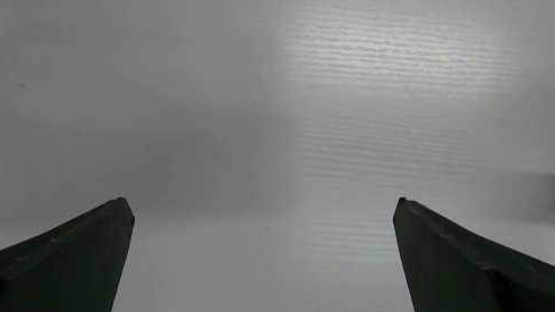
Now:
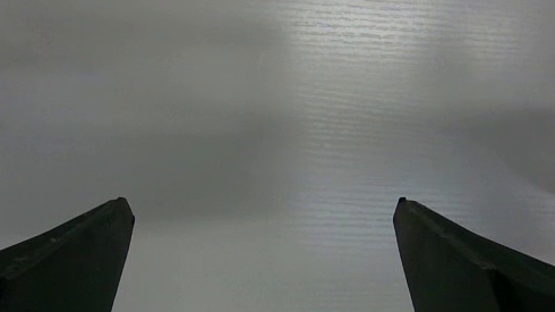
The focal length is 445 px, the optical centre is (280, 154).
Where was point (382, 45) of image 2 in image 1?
[376, 58]
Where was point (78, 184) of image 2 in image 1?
[92, 181]
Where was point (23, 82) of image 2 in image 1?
[46, 84]
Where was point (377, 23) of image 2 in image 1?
[372, 37]
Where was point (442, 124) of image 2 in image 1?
[432, 132]
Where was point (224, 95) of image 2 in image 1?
[231, 101]
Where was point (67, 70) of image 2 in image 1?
[87, 75]
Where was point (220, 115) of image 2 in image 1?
[226, 119]
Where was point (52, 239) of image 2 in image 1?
on the gripper
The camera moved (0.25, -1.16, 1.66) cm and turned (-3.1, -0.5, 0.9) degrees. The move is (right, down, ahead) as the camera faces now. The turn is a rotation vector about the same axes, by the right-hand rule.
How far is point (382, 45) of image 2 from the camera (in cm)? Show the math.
Same point in image 1: (376, 58)
Lens distortion: small
Without the rotation = (376, 58) rotated by (3.1, 0.5, -0.9) degrees = (380, 31)
Shift in y = 31 - 45 = -14 px
Pixels from centre = 31 - 154 = -123 px
Depth = (focal length × move down - pixels from centre × move ahead) / shift = (445 × (-1.16) - (-123) × 1.66) / (-14) = (-516.2 - (-204.18)) / (-14) = -312.02 / (-14) = 22.3 cm
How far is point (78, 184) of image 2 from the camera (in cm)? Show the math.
Same point in image 1: (92, 181)
Lens distortion: small
Without the rotation = (92, 181) rotated by (3.1, 0.5, -0.9) degrees = (97, 160)
Shift in y = 160 - 184 = -24 px
Pixels from centre = 160 - 154 = 6 px
Depth = (focal length × move down - pixels from centre × move ahead) / shift = (445 × (-1.16) - 6 × 1.66) / (-24) = (-516.2 - 9.96) / (-24) = -526.16 / (-24) = 21.9 cm
